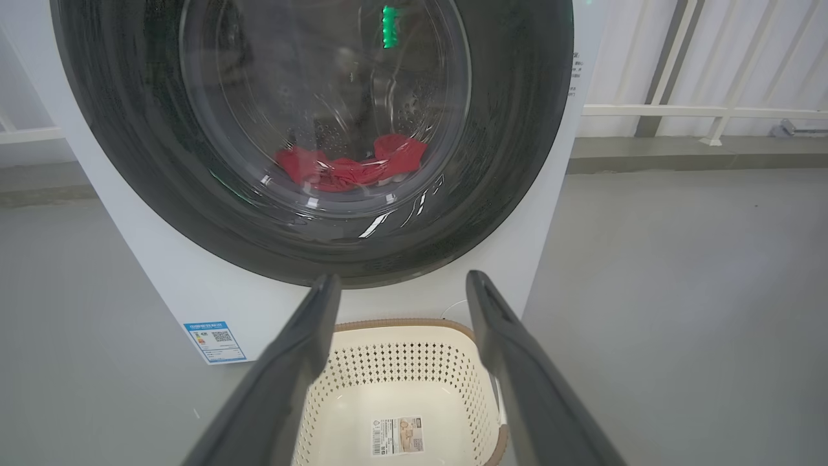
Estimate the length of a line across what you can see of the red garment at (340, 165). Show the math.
True size: about 20.7 cm
Edge pixels: (286, 172), (421, 156)
Size in pixels = sqrt((421 - 286)^2 + (172 - 156)^2) = 136 px
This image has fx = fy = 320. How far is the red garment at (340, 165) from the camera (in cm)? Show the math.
Depth = focal length * true size / size in pixels = 320 * 20.7 / 136 = 48.7 cm
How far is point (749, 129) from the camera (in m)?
1.44
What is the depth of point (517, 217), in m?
0.48
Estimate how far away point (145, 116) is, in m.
0.35
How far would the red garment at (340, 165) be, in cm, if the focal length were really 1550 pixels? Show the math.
Depth = focal length * true size / size in pixels = 1550 * 20.7 / 136 = 235.9 cm
